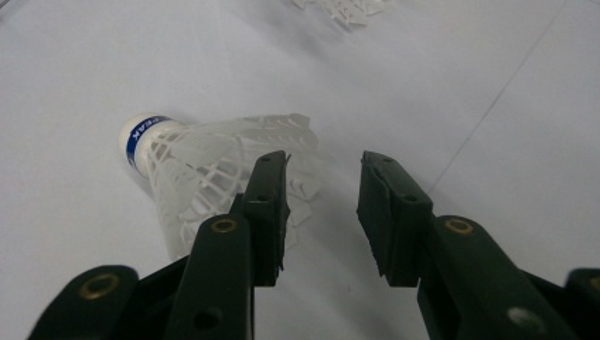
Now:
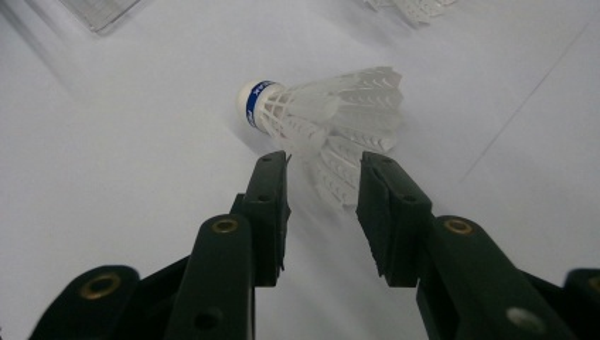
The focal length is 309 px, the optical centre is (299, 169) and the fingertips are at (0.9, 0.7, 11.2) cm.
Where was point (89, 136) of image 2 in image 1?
out of view
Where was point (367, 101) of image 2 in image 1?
[277, 141]
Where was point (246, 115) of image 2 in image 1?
[127, 157]
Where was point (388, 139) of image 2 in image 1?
[310, 184]
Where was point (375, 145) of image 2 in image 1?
[296, 190]
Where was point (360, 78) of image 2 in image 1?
[263, 118]
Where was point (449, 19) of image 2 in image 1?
[389, 17]
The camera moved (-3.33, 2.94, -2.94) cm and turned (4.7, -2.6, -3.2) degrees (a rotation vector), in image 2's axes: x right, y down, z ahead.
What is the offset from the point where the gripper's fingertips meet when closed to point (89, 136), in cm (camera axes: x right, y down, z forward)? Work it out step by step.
In image 1: out of view, so can't triangulate
Depth ≈ 19.1 cm
Right of the camera = (x - centre x) · depth / focal length = (89 - 299) · 19.1 / 309 = -13.0 cm
Down from the camera = (y - centre y) · depth / focal length = (136 - 169) · 19.1 / 309 = -2.0 cm
Offset = (right, down, depth) - fingertips = (-13.0, -2.0, 19.1) - (0.9, 0.7, 11.2) = (-13.9, -2.7, 7.9) cm
Between the fingers? no
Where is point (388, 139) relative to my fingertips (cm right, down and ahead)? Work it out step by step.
In image 1: (310, 184)
Lens distortion: small
Without the rotation = (310, 184) rotated by (-4.7, 2.6, 3.2) degrees = (323, 211)
Shift in y = 211 - 139 = 72 px
Pixels from centre = 211 - 169 = 42 px
Depth = (focal length · move down - pixels from centre · move ahead) / shift = (309 · 2.94 - 42 · (-2.94)) / 72 = (908.46 - (-123.48)) / 72 = 1031.94 / 72 = 14.3 cm
Right of the camera = (x - centre x) · depth / focal length = (388 - 299) · 14.3 / 309 = 4.1 cm
Down from the camera = (y - centre y) · depth / focal length = (139 - 169) · 14.3 / 309 = -1.4 cm
Offset = (right, down, depth) - fingertips = (4.1, -1.4, 14.3) - (0.9, 0.7, 11.2) = (3.2, -2.1, 3.1) cm
Between the fingers? no
